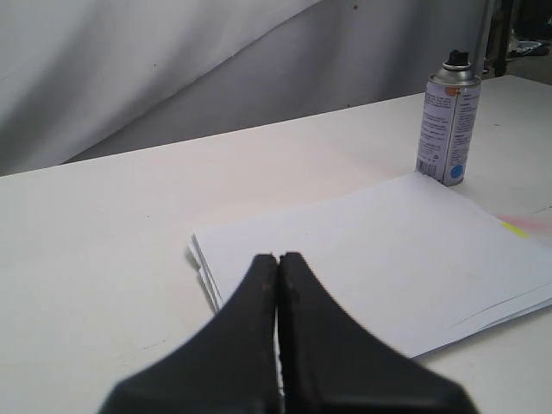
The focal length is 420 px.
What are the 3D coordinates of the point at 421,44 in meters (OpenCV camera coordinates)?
(0.403, -0.393, 1.173)

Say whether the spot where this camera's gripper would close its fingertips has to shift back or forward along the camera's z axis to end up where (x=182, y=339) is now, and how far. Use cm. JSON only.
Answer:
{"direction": "forward", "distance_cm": 23.0}

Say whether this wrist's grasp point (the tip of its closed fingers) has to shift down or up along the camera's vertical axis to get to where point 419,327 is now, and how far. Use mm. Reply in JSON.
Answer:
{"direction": "down", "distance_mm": 80}

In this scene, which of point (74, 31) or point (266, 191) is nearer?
point (266, 191)

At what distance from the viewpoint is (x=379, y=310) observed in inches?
14.22

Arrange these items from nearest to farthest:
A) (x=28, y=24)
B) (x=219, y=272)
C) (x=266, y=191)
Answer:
(x=219, y=272), (x=266, y=191), (x=28, y=24)

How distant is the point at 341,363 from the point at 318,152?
59.1 cm

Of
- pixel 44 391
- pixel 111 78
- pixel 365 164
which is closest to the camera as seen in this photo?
pixel 44 391

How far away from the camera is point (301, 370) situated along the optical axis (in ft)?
0.209

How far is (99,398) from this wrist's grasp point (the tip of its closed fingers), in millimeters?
256

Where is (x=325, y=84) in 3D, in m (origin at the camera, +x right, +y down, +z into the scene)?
(0.134, -0.268, 1.105)

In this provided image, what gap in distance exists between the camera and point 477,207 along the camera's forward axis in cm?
48.8

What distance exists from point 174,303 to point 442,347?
0.226 meters

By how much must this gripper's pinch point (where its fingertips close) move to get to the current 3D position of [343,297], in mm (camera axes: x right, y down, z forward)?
(60, 65, 256)

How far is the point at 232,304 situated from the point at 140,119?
901 millimetres

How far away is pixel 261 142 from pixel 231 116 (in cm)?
35.7

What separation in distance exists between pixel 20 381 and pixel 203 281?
0.525ft

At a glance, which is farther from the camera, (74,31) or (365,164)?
(74,31)

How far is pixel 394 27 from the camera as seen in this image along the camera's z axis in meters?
1.118

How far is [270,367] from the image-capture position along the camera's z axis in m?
0.063

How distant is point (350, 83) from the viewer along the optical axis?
1.135 metres

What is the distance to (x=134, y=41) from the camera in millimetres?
857

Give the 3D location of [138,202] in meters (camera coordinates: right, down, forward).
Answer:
(-0.173, 0.018, 0.543)

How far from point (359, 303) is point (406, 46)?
96.8 centimetres

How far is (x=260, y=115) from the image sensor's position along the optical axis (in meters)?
1.058

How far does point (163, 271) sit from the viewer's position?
0.424m

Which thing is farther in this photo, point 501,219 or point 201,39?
point 201,39
